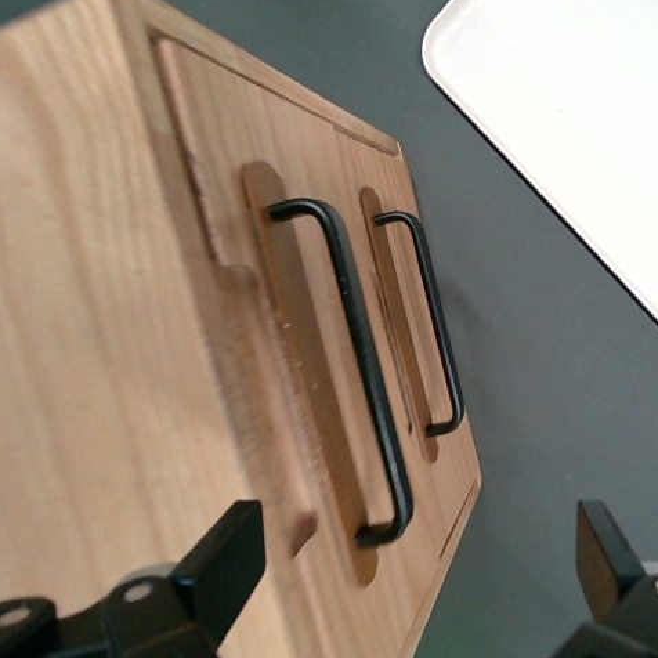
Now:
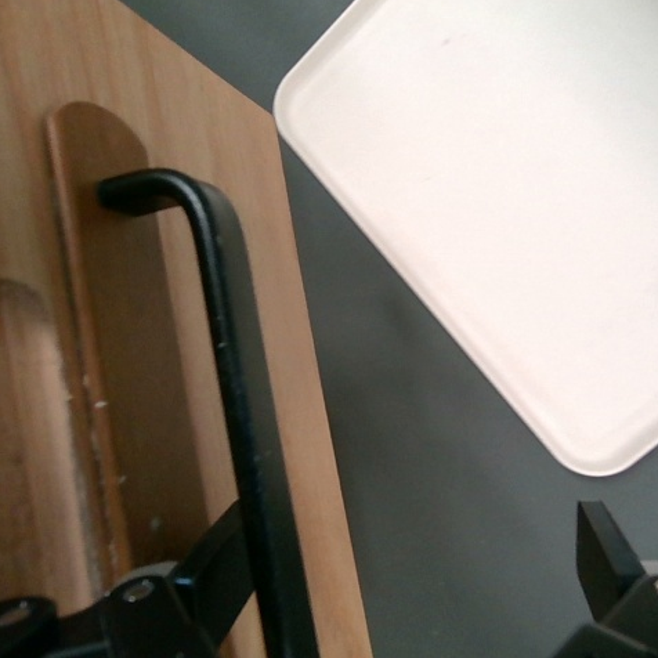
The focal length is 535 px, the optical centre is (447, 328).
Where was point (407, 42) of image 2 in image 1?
out of view
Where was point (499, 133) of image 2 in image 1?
[624, 67]
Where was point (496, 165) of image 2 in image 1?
[621, 96]
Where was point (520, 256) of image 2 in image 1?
[641, 174]
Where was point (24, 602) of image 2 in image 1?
on the gripper
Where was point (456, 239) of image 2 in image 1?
[586, 162]
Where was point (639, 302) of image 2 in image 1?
out of view
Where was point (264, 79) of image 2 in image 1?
[409, 24]
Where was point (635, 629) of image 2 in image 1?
on the gripper
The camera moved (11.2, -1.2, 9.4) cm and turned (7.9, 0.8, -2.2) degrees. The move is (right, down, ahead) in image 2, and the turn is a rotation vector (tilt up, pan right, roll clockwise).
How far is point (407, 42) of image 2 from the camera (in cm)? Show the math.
Same point in image 1: out of view, so can't triangulate
Depth ≈ 39.3 cm
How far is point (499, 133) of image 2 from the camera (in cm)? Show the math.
Same point in image 1: (624, 67)
Lens distortion: small
With the camera's turn undone = (624, 67) rotated by (-7.9, -0.8, 2.2) degrees = (614, 160)
Disparity in x = 614 - 499 = 115 px
Pixels from centre = 614 - 447 = 167 px
Depth = (focal length * move right - pixels from centre * move ahead) / disparity = (535 * 11.2 - 167 * 9.4) / 115 = (5992 - 1569.8) / 115 = 4422.2 / 115 = 38.5 cm
